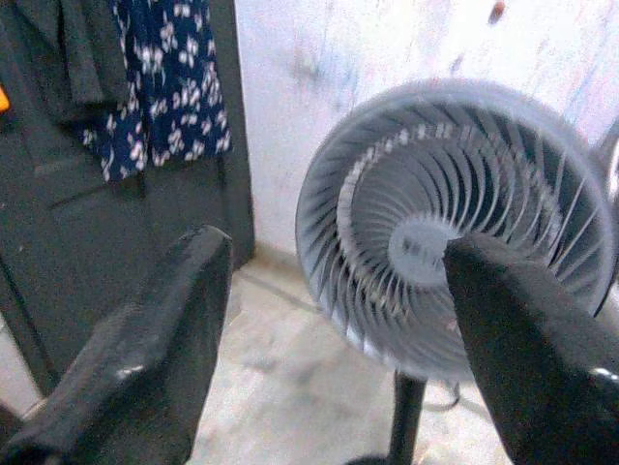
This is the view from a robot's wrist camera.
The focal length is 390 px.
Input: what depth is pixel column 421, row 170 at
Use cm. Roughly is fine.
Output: 32 cm.
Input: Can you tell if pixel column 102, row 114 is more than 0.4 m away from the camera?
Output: Yep.
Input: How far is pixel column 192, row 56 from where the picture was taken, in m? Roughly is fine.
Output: 0.94 m.
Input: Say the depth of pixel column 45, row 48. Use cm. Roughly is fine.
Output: 73 cm.
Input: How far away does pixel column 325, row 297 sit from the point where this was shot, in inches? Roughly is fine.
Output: 15 in.
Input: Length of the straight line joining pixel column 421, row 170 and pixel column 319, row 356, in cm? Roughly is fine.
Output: 84 cm.
